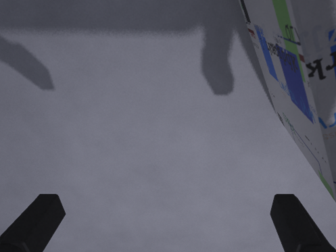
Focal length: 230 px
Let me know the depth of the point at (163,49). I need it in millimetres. 124 millimetres
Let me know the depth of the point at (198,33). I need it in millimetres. 118 millimetres
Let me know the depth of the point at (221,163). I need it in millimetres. 151 millimetres
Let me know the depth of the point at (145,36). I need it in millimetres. 122 millimetres
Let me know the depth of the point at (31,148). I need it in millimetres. 166 millimetres
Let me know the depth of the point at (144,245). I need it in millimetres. 203 millimetres
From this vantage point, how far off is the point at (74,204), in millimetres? 188 millimetres
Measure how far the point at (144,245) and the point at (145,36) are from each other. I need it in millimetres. 176 millimetres
